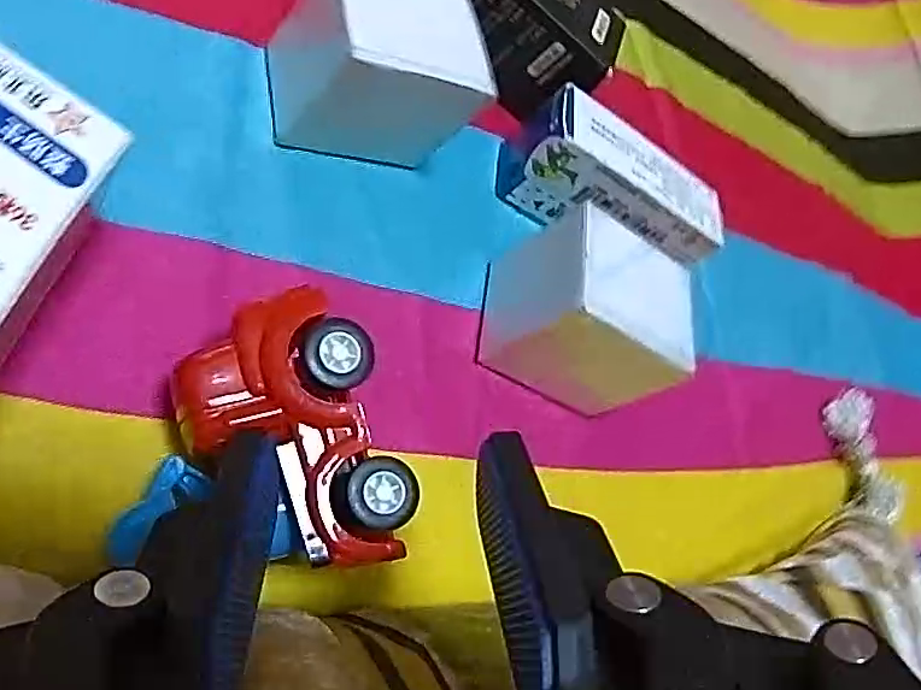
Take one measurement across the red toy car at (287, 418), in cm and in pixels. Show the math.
Real size ~ 5.1 cm
Edge pixels: (250, 303), (334, 563)
Size in the image = sqrt((334 - 250)**2 + (563 - 303)**2) = 273 px
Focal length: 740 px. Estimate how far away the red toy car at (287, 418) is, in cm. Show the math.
Distance from the camera = focal length * real size / size in the image = 740 * 5.1 / 273 = 13.8 cm
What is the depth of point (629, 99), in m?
0.301
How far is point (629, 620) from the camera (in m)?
0.070
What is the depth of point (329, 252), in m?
0.185
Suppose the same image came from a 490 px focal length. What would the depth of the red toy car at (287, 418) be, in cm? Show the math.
Distance from the camera = focal length * real size / size in the image = 490 * 5.1 / 273 = 9.2 cm
